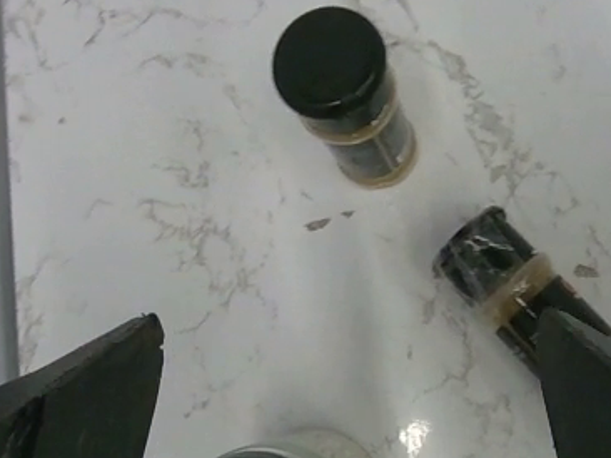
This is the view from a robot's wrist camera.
(1) Depth to the spot at (481, 87), please. Give it in meters. Round it. Tell me briefly.
Solution: 0.32 m.
(2) Which one is more distant from the lens: the spot at (149, 385) or the upright spice bottle at (346, 94)? Tell me briefly.
Solution: Farther: the upright spice bottle at (346, 94)
(3) From the camera's viewpoint, is the spot at (106, 76) closer in than the spot at (348, 365)? Return a boolean.
Solution: False
(4) Give me the depth of the spot at (413, 356). Give it in meters. Round it. Tell me briefly.
Solution: Roughly 0.30 m.
(5) i need the depth for the spot at (141, 407)
Give it in meters. Round it. Tell me briefly.
Solution: About 0.14 m from the camera.
(6) Depth reading at the spot at (146, 44) (meters)? Round it. Tell me briefly.
Solution: Maybe 0.37 m.
(7) What's the as-the-crow-flies distance from the spot at (106, 76) to the upright spice bottle at (346, 94) (meters)? Round it. Tell me briefly.
Solution: Approximately 0.20 m.
